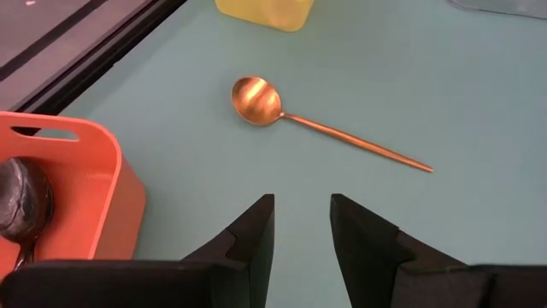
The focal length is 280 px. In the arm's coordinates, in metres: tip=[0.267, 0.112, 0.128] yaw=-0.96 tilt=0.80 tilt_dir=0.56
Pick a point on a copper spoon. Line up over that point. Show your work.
Copper spoon: at (299, 121)
Going straight down, the gripper lands at: (281, 250)
Error right in the image ~ 0.019 m
Error up in the image ~ 0.122 m
Image right, in the arm's axes = (cos(yaw), sin(yaw)) = (cos(-0.96), sin(-0.96)) = (0.574, -0.819)
Image up, in the arm's axes = (-sin(yaw), cos(yaw)) = (0.819, 0.574)
Move = error right * image right + error up * image up = 0.019 * (0.574, -0.819) + 0.122 * (0.819, 0.574) = (0.111, 0.054) m
New position = tip + move = (0.267, 0.112) + (0.111, 0.054) = (0.378, 0.166) m
Length of the move = sqrt(0.111**2 + 0.054**2) = 0.123 m
Already lined up (within 0.02 m)? 0.123 >= 0.02, so no
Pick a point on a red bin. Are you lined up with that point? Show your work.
Red bin: at (78, 180)
Going straight down, the gripper lands at: (281, 250)
Error right in the image ~ -0.180 m
Error up in the image ~ 0.057 m
Image right, in the arm's axes = (cos(yaw), sin(yaw)) = (cos(-0.96), sin(-0.96)) = (0.574, -0.819)
Image up, in the arm's axes = (-sin(yaw), cos(yaw)) = (0.819, 0.574)
Move = error right * image right + error up * image up = -0.180 * (0.574, -0.819) + 0.057 * (0.819, 0.574) = (-0.057, 0.180) m
New position = tip + move = (0.267, 0.112) + (-0.057, 0.180) = (0.210, 0.292) m
Length of the move = sqrt((-0.057)**2 + 0.180**2) = 0.189 m
Lined up (within 0.02 m)? 0.189 >= 0.02, so no
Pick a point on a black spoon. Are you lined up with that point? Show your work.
Black spoon: at (21, 201)
Going straight down, the gripper lands at: (281, 250)
Error right in the image ~ -0.198 m
Error up in the image ~ 0.030 m
Image right, in the arm's axes = (cos(yaw), sin(yaw)) = (cos(-0.96), sin(-0.96)) = (0.574, -0.819)
Image up, in the arm's axes = (-sin(yaw), cos(yaw)) = (0.819, 0.574)
Move = error right * image right + error up * image up = -0.198 * (0.574, -0.819) + 0.030 * (0.819, 0.574) = (-0.089, 0.179) m
New position = tip + move = (0.267, 0.112) + (-0.089, 0.179) = (0.178, 0.291) m
Length of the move = sqrt((-0.089)**2 + 0.179**2) = 0.200 m
Lined up (within 0.02 m)? 0.200 >= 0.02, so no
